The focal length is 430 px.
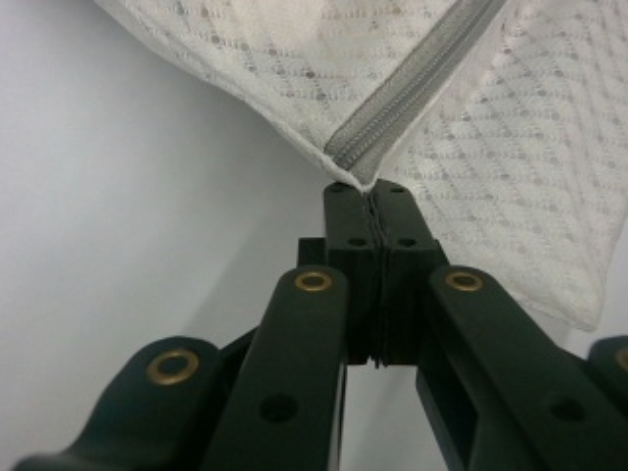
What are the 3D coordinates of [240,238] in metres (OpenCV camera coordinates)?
(-0.026, 0.001, 0.151)

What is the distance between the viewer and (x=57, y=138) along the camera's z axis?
6.12 inches

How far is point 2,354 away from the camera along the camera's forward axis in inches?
5.13

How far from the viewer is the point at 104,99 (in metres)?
0.163

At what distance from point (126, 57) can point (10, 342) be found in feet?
0.362

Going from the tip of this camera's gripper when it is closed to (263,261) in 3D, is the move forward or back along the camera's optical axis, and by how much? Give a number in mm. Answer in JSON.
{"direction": "forward", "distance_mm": 41}

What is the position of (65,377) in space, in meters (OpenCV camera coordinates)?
(-0.074, 0.042, 0.130)

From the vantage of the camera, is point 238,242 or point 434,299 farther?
point 238,242

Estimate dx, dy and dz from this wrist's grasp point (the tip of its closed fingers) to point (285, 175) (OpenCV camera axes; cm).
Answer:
(-2.1, -1.8, 5.3)

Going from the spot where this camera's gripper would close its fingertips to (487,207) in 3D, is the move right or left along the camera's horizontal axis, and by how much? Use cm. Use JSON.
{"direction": "right", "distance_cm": 4.7}

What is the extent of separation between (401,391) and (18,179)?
147mm

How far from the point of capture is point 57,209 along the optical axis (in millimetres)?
147

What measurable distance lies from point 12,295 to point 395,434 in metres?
0.127

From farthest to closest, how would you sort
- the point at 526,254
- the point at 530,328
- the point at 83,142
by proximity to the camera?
the point at 83,142
the point at 526,254
the point at 530,328

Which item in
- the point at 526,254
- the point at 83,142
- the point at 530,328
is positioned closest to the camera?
the point at 530,328

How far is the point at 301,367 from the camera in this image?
55 mm

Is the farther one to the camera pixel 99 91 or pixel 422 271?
pixel 99 91

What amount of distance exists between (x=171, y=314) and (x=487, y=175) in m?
0.114

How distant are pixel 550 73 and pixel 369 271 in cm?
12.3

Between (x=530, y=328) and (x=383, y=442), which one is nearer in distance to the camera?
(x=530, y=328)

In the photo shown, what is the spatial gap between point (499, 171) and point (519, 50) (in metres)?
0.054

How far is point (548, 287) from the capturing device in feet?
0.437

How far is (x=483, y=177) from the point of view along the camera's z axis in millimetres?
142

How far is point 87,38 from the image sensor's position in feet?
0.561

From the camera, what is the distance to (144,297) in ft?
0.460

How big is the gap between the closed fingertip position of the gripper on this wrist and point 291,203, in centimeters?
5.4

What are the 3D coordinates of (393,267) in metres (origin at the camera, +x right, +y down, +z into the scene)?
(0.015, 0.006, 0.080)
